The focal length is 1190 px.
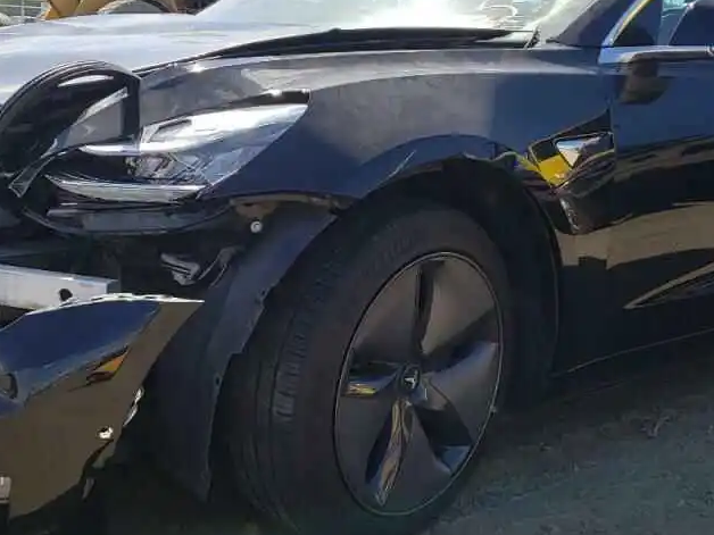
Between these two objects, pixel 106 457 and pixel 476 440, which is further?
pixel 476 440

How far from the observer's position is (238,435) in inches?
101

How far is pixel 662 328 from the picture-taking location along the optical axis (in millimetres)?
3413

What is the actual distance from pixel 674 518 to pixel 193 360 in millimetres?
1460

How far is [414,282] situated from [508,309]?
0.38 metres

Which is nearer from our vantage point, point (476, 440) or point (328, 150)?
point (328, 150)

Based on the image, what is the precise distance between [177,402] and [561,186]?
1.13 m

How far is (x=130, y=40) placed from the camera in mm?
3163

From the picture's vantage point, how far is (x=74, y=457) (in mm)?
2284

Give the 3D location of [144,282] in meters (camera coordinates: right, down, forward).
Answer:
(-0.44, 0.03, 2.45)

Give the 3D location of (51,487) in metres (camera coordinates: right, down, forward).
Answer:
(-0.59, 0.43, 2.30)

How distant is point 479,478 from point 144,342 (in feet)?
4.61

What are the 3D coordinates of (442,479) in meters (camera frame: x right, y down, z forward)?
(0.21, 0.53, 2.94)

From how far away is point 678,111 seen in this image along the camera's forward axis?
327 cm

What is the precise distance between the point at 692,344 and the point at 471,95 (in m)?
1.26

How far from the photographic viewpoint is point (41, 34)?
3.41 meters

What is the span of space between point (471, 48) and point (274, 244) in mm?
919

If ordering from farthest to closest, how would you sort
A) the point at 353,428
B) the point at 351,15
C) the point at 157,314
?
1. the point at 351,15
2. the point at 353,428
3. the point at 157,314

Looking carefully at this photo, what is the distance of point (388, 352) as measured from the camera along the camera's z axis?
2.74m

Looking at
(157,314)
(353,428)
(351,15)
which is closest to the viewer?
(157,314)

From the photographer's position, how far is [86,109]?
258 centimetres

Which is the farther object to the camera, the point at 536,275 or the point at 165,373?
the point at 536,275

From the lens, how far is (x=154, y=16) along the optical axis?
151 inches
